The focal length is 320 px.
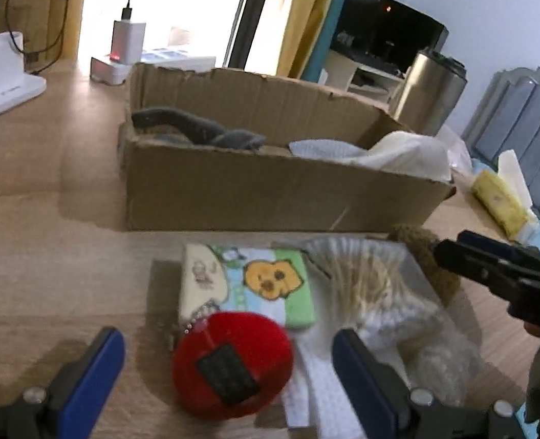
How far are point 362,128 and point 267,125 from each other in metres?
0.11

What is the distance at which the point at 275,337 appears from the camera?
11.9 cm

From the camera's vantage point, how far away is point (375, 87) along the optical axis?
1.48 m

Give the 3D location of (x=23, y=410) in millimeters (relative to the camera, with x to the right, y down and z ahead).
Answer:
(-59, 46, 48)

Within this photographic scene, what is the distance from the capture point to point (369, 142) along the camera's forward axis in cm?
33.8

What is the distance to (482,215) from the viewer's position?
405 millimetres

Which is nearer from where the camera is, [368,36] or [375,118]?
[375,118]

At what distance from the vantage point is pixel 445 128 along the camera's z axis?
0.45 metres

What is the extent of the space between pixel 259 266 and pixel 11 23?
1.467ft

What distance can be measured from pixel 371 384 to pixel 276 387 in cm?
5.1

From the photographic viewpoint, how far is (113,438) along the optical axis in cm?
9.4

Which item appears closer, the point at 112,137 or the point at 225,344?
the point at 225,344

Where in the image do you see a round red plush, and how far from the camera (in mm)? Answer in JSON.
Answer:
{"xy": [234, 364], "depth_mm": 108}

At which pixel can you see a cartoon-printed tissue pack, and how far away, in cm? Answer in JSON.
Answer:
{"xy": [253, 281], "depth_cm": 14.8}

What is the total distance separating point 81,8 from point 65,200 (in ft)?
1.53

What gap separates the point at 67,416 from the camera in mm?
53

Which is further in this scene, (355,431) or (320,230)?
(320,230)

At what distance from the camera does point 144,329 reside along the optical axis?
137 mm

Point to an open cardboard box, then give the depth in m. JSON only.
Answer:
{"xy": [279, 186], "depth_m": 0.180}

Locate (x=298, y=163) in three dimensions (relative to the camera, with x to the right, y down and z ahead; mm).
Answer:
(15, -30, 168)
